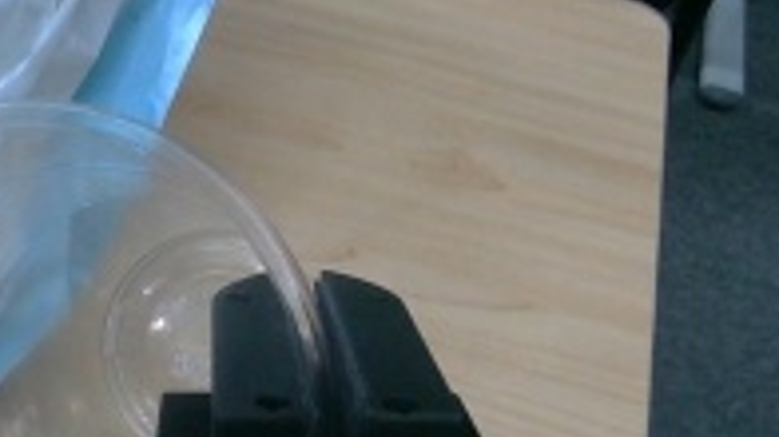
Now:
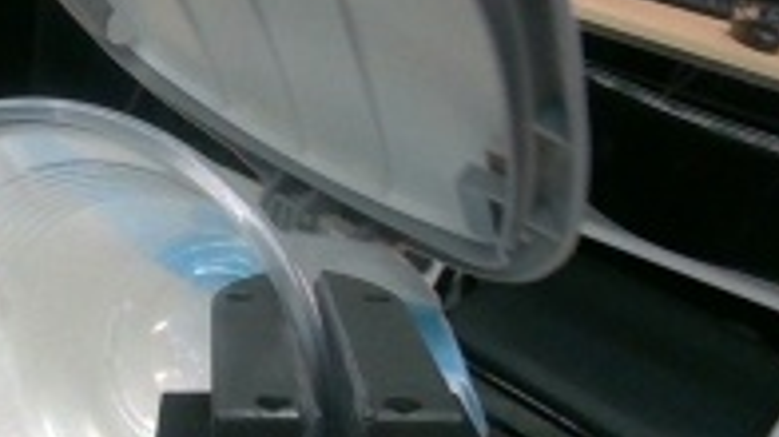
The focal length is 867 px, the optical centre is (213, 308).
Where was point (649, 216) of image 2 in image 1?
out of view
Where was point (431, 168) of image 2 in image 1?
out of view
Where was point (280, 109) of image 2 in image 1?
out of view
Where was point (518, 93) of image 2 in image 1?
out of view
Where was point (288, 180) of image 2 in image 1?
out of view
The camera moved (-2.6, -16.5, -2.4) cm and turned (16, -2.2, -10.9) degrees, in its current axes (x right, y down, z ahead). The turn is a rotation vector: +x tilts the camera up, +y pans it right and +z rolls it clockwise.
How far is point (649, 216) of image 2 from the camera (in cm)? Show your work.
Match in image 1: out of view, so can't triangulate
Depth ≈ 86.6 cm
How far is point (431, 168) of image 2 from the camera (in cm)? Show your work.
Match in image 1: out of view, so can't triangulate
Depth ≈ 21.4 cm
